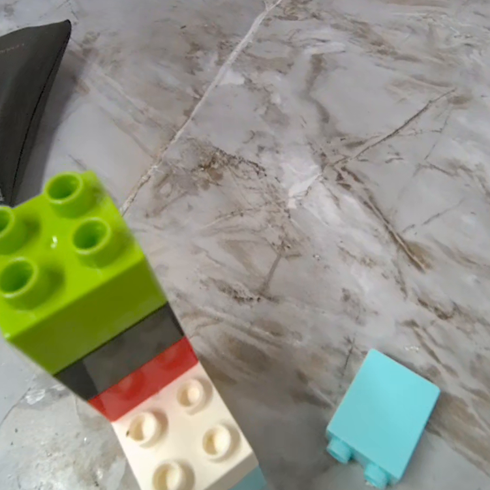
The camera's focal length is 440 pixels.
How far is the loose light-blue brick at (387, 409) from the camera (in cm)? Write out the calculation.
Real size ≈ 4.1 cm
Opposite edges: (358, 463), (410, 369)
Apparent size = √((410 − 358)² + (463 − 369)²) = 107 px
Depth = focal length × real size ÷ apparent size = 440 × 4.1 ÷ 107 = 16.9 cm
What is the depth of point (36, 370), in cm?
20.6
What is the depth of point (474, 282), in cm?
21.7
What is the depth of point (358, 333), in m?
0.208
